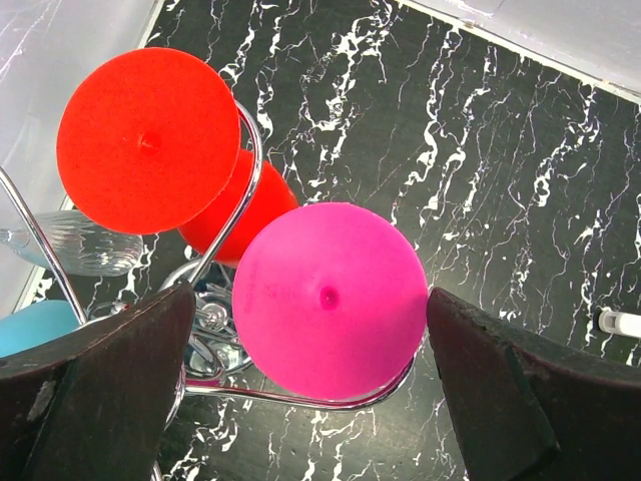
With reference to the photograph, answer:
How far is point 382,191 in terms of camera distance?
51.2 centimetres

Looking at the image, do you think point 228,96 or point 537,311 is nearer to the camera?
point 228,96

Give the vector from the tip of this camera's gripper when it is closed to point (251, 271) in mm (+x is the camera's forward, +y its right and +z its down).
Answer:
(3, -22, -8)

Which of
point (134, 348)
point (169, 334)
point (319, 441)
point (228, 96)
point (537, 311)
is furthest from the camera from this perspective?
point (537, 311)

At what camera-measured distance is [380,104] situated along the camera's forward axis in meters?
0.52

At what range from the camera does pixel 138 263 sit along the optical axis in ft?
1.55

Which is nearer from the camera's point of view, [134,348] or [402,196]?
[134,348]

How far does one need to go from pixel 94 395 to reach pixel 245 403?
420mm

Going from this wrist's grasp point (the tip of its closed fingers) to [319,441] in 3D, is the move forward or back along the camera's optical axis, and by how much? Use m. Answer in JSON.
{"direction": "forward", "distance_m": 0.327}

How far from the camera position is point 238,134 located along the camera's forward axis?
146mm

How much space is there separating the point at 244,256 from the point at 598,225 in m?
0.57

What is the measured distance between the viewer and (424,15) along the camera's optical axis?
54.1 centimetres

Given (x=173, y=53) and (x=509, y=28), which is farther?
(x=509, y=28)

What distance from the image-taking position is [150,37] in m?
0.50

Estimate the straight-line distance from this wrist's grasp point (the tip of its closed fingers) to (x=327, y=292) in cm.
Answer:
0.9

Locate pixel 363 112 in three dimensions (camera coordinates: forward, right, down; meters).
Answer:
(0.519, 0.066, -0.173)

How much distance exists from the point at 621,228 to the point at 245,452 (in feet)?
1.92

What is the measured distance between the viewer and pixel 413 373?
495 mm

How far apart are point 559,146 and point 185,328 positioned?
0.59 meters

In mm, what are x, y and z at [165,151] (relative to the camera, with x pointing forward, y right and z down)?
(150, -57, -35)

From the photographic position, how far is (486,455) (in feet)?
0.32

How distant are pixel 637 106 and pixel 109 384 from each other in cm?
74.0

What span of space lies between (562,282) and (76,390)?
593mm

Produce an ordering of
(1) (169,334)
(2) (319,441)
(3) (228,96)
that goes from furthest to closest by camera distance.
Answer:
(2) (319,441), (3) (228,96), (1) (169,334)

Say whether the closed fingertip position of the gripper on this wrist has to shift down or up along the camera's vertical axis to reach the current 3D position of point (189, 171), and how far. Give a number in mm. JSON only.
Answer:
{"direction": "up", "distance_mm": 46}

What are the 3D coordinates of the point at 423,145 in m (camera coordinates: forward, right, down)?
(0.524, 0.147, -0.130)

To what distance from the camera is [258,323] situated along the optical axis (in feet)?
0.48
